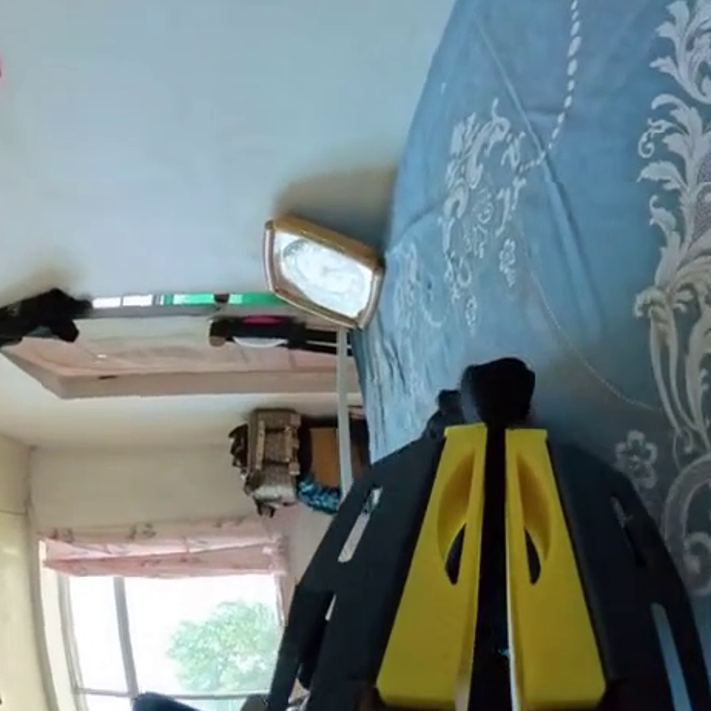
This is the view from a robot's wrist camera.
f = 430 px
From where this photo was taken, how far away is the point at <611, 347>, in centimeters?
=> It's roughly 30.1 cm from the lens.
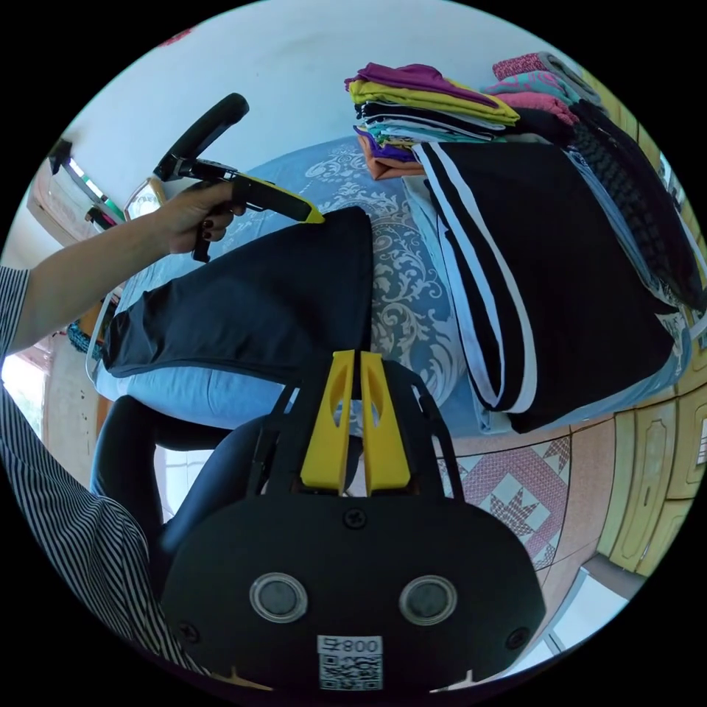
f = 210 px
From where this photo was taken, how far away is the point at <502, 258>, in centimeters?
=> It's roughly 15.4 cm from the lens.
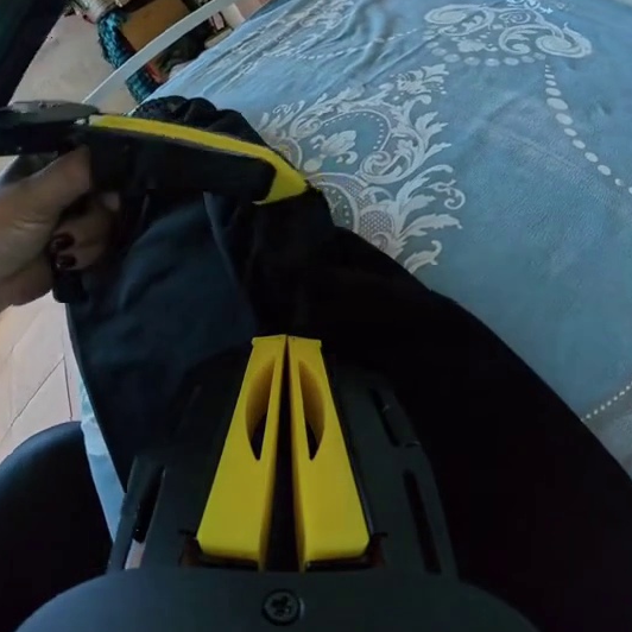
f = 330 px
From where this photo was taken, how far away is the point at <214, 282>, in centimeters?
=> It's roughly 29.1 cm from the lens.
